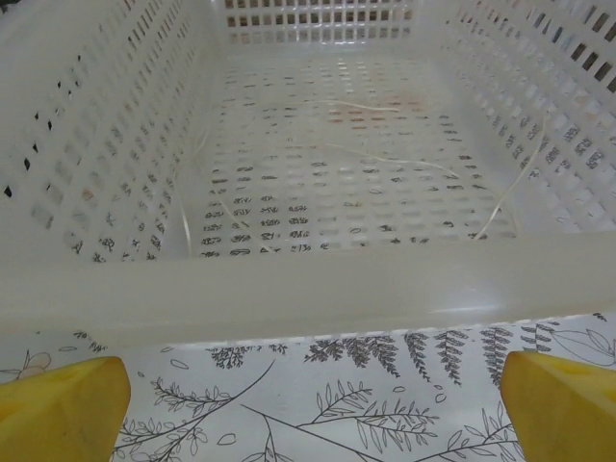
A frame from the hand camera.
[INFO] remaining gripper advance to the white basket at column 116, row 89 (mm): 116
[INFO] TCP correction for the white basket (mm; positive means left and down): [+91, -58]
